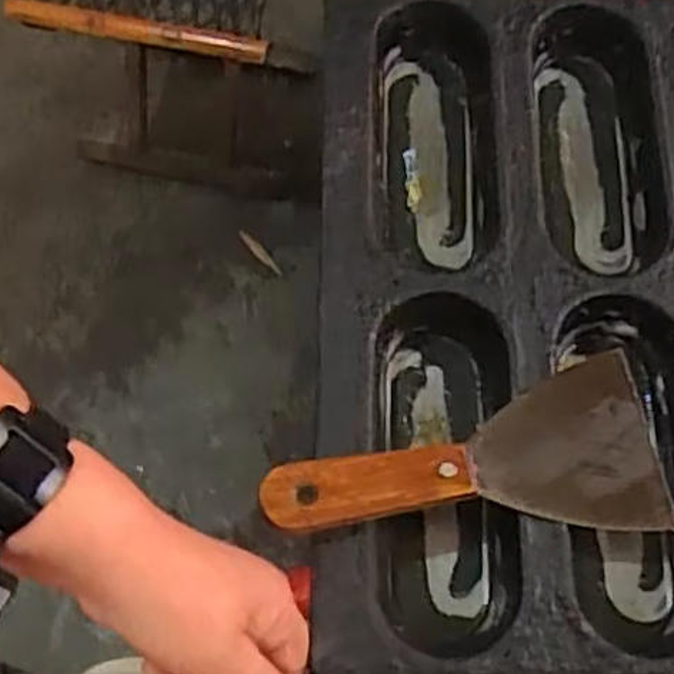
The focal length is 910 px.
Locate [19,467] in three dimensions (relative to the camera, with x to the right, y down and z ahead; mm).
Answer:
(-122, 50, 356)

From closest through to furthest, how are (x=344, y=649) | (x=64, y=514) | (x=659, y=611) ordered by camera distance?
(x=64, y=514) < (x=344, y=649) < (x=659, y=611)

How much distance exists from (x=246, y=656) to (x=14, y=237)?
3.894 feet

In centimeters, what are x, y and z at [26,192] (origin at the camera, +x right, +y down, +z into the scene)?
(-48.1, -22.5, 144.4)

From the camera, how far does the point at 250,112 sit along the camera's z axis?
4.981ft

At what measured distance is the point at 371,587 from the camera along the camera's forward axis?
419mm

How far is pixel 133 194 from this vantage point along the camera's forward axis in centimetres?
140.4

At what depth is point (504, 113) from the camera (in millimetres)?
549

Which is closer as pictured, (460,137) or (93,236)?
(460,137)

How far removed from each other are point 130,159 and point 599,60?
37.44 inches

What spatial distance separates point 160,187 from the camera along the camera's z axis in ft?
4.605

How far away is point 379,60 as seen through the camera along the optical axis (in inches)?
23.04

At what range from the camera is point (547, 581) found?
0.430 meters

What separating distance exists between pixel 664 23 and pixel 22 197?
112.2 centimetres

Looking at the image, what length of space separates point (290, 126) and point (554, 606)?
1.202m

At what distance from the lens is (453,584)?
0.465m

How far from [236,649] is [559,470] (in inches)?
6.99

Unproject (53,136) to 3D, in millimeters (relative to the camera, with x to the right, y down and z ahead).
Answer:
(-440, -312, 1448)

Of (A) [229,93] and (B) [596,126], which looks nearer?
(B) [596,126]

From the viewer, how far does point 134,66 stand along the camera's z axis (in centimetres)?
142.9

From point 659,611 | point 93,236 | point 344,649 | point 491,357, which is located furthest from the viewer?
point 93,236

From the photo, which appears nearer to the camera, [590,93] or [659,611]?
[659,611]

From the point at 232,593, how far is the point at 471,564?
0.460ft
